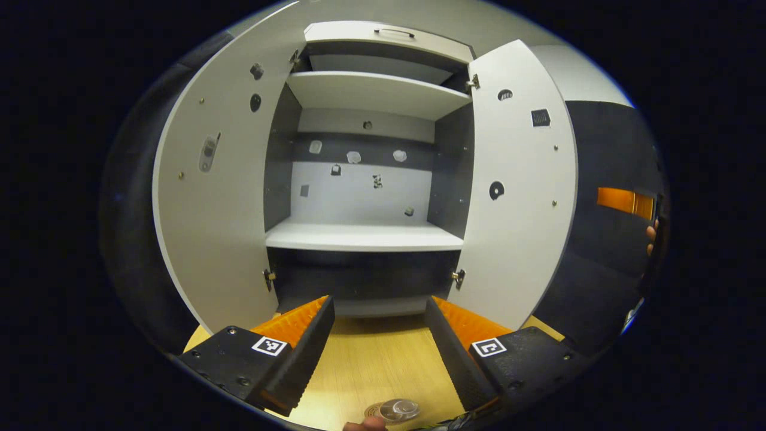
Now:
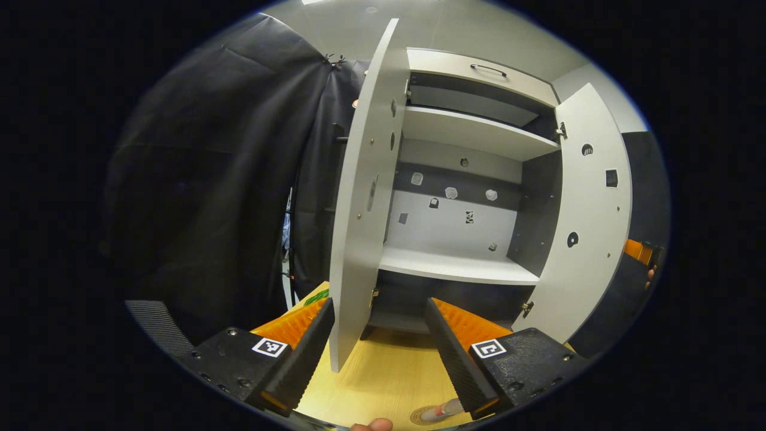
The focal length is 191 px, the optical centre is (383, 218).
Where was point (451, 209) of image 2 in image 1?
[356, 175]
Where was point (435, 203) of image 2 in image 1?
[338, 170]
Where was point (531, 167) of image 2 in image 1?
[443, 124]
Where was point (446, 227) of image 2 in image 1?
[353, 195]
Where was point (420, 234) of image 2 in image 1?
[325, 205]
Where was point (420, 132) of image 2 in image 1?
[315, 99]
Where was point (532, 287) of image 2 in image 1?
[458, 252]
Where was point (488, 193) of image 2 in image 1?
[396, 154]
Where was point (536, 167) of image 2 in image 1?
[448, 122]
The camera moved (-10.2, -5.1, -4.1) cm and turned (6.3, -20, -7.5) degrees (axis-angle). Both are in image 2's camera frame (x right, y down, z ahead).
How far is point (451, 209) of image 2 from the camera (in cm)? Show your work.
Same point in image 1: (356, 175)
Lens distortion: too large to triangulate
Estimated depth ≈ 64.9 cm
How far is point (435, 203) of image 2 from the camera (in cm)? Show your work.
Same point in image 1: (338, 170)
Lens distortion: too large to triangulate
Estimated depth ≈ 65.9 cm
